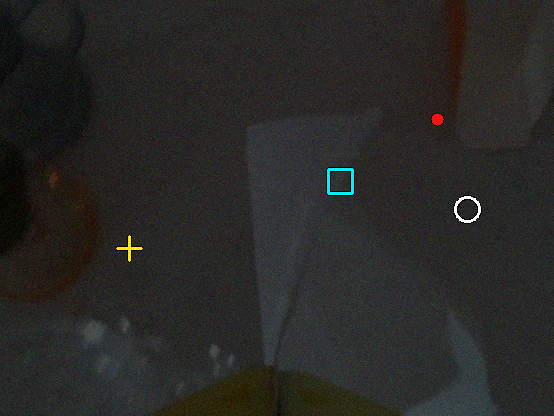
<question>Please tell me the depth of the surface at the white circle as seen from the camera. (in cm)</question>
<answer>~36.7 cm</answer>
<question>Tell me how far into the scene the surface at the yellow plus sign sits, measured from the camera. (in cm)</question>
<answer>~38.9 cm</answer>
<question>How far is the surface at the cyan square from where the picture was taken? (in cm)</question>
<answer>~38.2 cm</answer>
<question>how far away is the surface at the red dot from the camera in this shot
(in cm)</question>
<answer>~38.7 cm</answer>
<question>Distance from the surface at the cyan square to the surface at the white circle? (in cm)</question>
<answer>~9.2 cm</answer>
